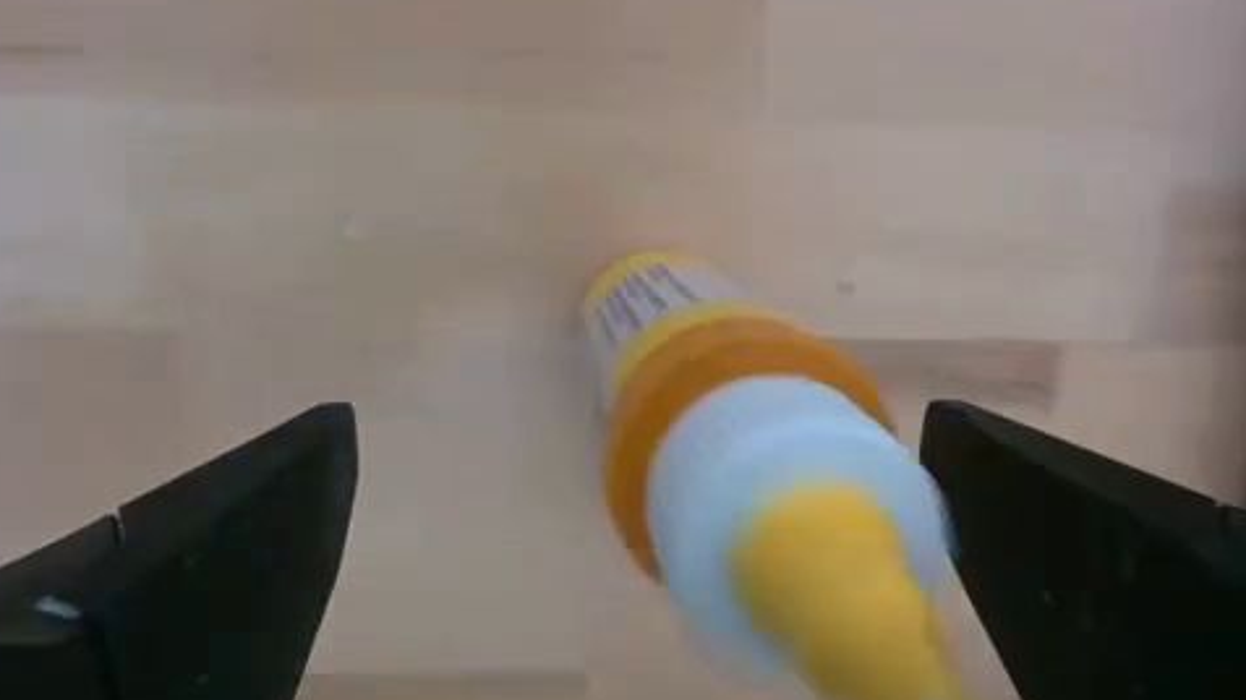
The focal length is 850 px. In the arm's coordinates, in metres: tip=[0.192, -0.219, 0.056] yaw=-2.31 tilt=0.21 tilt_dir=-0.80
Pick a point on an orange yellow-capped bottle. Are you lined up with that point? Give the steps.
Orange yellow-capped bottle: pixel (774, 500)
Spot straight below the gripper: (664, 447)
Error right in the image ≈ 0.006 m
Error up in the image ≈ 0.005 m (measured in the arm's xy plane; from this camera angle, the point appears below the landing spot)
Image right, in the arm's axes = (cos(yaw), sin(yaw)) = (cos(-2.31), sin(-2.31)) = (-0.674, -0.739)
Image up, in the arm's axes = (-sin(yaw), cos(yaw)) = (0.739, -0.674)
Move = error right × image right + error up × image up = 0.006 × (-0.674, -0.739) + 0.005 × (0.739, -0.674) = (0.000, -0.008) m
Goal = tip + move = (0.192, -0.219) + (0.000, -0.008) = (0.192, -0.227) m
Length of the move = √(0.000² + (-0.008)²) = 0.008 m
Lined up (within 0.02 m)? 0.008 < 0.02, so yes
